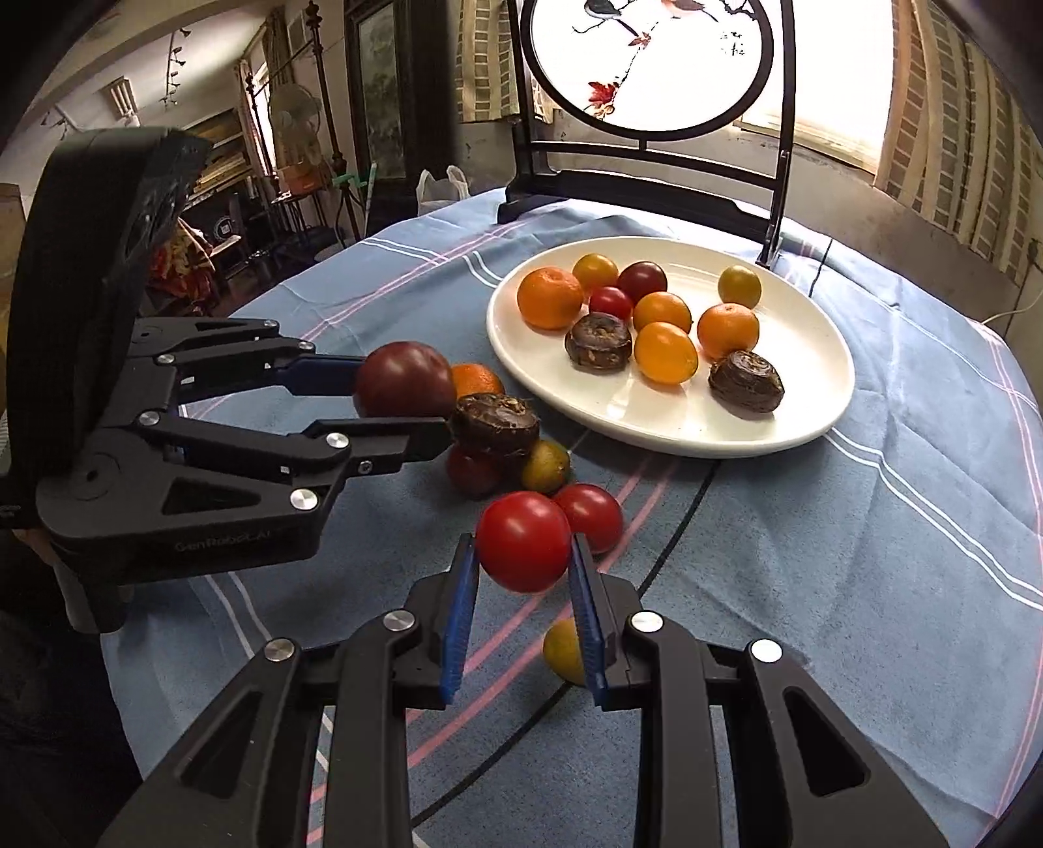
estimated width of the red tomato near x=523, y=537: 2.7 centimetres.
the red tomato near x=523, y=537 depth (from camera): 10.7 centimetres.
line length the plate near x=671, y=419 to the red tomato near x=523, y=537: 13.7 centimetres.
